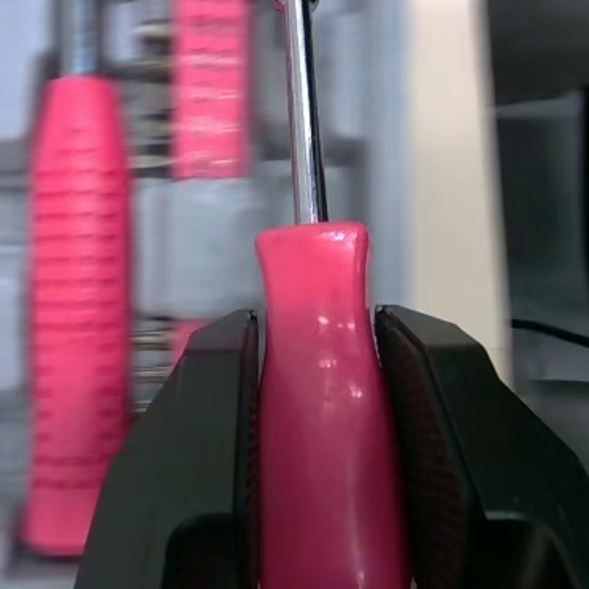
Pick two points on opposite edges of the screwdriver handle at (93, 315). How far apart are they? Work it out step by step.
True span ≈ 2.0 cm
Endpoints: (32, 314), (129, 317)
Span in pixels = √((129 - 32)² + (317 - 314)²) = 97 px
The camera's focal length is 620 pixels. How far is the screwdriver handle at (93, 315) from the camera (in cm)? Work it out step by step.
Depth = focal length × true span / span in pixels = 620 × 2.0 / 97 = 12.8 cm
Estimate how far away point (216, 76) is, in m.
0.137
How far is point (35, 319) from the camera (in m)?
0.129
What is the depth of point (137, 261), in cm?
13.8
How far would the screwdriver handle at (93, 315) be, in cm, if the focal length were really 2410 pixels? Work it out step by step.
Depth = focal length × true span / span in pixels = 2410 × 2.0 / 97 = 49.7 cm
